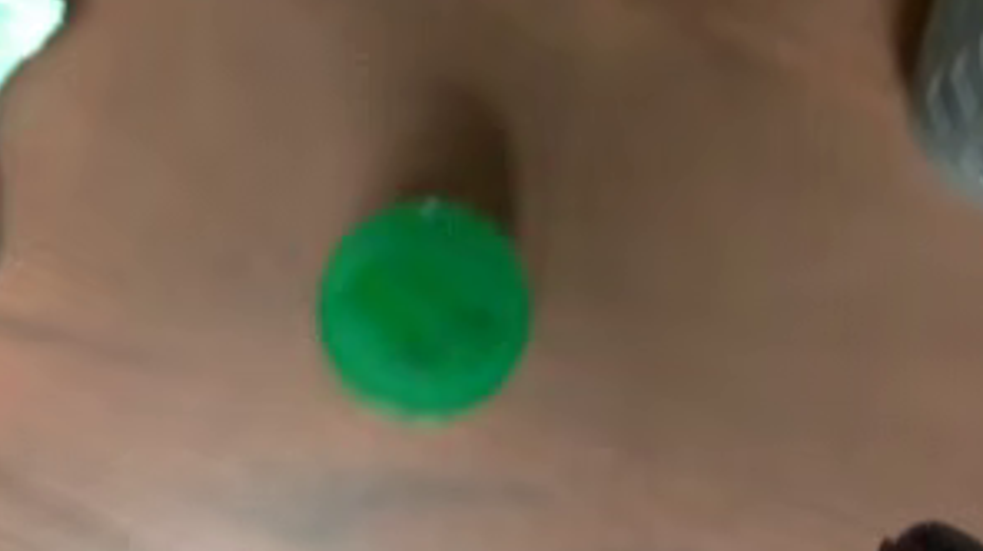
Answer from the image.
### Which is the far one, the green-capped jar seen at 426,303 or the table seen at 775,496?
table

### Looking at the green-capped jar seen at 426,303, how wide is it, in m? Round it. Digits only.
0.06

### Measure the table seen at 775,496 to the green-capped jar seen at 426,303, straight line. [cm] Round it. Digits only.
16

